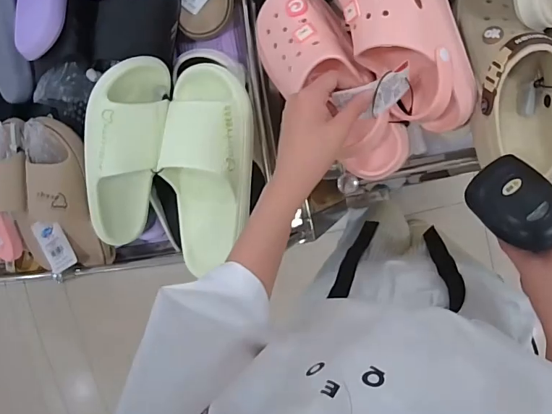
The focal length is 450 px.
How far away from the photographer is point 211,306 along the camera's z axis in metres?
0.354

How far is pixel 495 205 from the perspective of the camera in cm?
35.7

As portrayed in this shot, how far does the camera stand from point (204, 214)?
1.775ft

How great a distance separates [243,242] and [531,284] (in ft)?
0.839

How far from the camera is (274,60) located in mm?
502

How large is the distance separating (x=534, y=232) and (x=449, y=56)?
0.201 metres

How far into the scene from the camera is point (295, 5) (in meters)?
0.476

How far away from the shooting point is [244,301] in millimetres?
372

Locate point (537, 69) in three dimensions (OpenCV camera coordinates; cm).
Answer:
(30.3, -16.0, 43.9)

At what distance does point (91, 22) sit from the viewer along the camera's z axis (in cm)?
50.2

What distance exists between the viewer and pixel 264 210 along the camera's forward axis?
382 millimetres

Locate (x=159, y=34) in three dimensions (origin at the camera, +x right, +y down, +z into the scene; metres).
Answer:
(-0.156, -0.211, 0.523)

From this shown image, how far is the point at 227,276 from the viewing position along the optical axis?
372 millimetres

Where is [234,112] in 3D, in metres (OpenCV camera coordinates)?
(-0.050, -0.107, 0.505)

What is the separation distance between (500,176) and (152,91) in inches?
16.51
